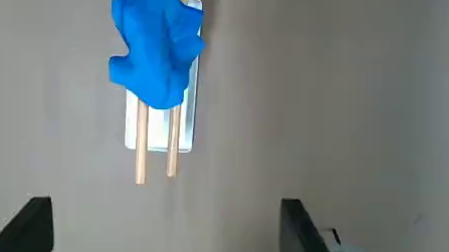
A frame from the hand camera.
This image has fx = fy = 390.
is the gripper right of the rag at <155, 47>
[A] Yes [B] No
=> A
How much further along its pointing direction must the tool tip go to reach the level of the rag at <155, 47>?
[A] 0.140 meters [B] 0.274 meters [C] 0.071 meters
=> B
